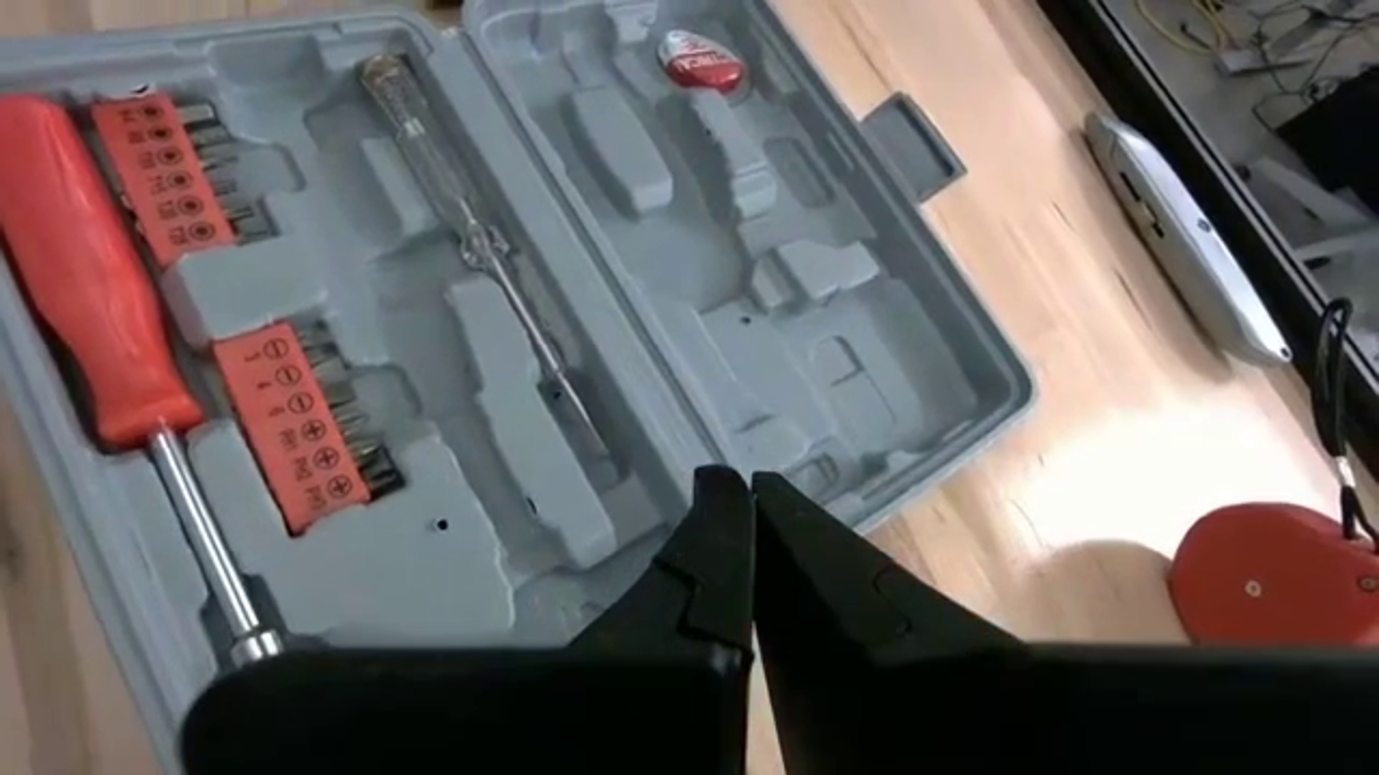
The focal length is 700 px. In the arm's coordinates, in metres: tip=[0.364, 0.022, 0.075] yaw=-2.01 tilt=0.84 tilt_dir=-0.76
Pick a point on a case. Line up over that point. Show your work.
Case: pixel (772, 330)
Where the gripper would land: (627, 581)
Gap right in the picture ≈ 0.048 m
Gap up in the picture ≈ 0.084 m
Picture right, in the arm's axes = (cos(yaw), sin(yaw)) = (cos(-2.01), sin(-2.01)) = (-0.425, -0.905)
Picture up, in the arm's axes = (-sin(yaw), cos(yaw)) = (0.905, -0.425)
Move = gap right · picture right + gap up · picture up = 0.048 · (-0.425, -0.905) + 0.084 · (0.905, -0.425) = (0.056, -0.079) m
Target = tip + move = (0.364, 0.022) + (0.056, -0.079) = (0.420, -0.057) m
Length of the move = √(0.056² + (-0.079)²) = 0.097 m
Already lined up (within 0.02 m)? 0.097 ≥ 0.02, so no
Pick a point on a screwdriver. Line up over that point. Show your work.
Screwdriver: pixel (74, 255)
Where the gripper would land: (627, 581)
Gap right in the picture ≈ -0.134 m
Gap up in the picture ≈ 0.064 m
Picture right, in the arm's axes = (cos(yaw), sin(yaw)) = (cos(-2.01), sin(-2.01)) = (-0.425, -0.905)
Picture up, in the arm's axes = (-sin(yaw), cos(yaw)) = (0.905, -0.425)
Move = gap right · picture right + gap up · picture up = -0.134 · (-0.425, -0.905) + 0.064 · (0.905, -0.425) = (0.115, 0.094) m
Target = tip + move = (0.364, 0.022) + (0.115, 0.094) = (0.479, 0.116) m
Length of the move = √(0.115² + 0.094²) = 0.149 m
Already lined up (within 0.02 m)? 0.149 ≥ 0.02, so no
